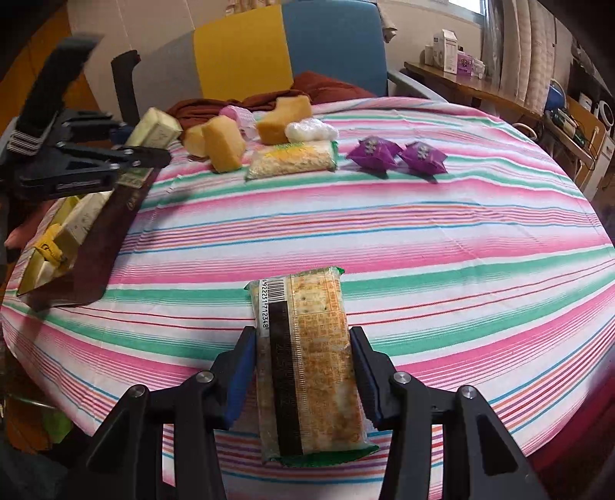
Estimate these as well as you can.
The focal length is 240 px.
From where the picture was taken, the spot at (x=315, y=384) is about 9.5 cm away.
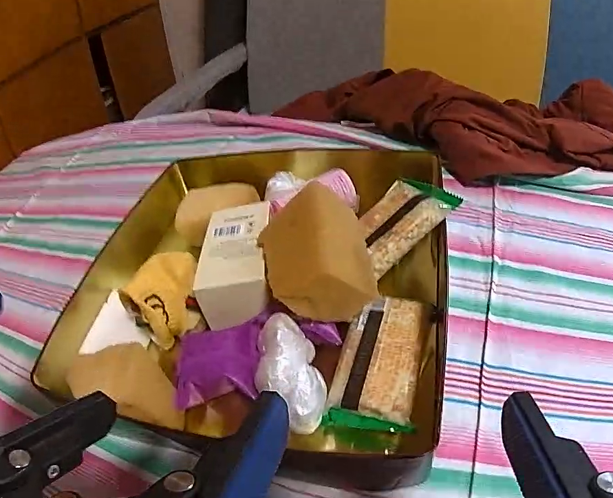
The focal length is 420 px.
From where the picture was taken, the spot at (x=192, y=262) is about 30.0 cm away.
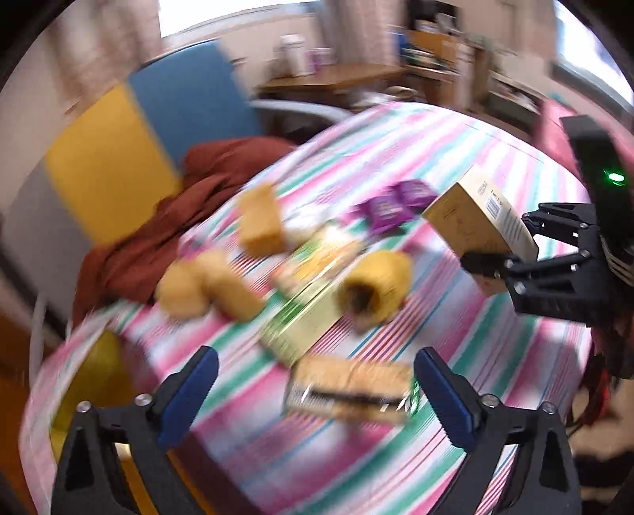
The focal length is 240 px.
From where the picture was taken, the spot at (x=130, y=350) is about 23.8 cm away.
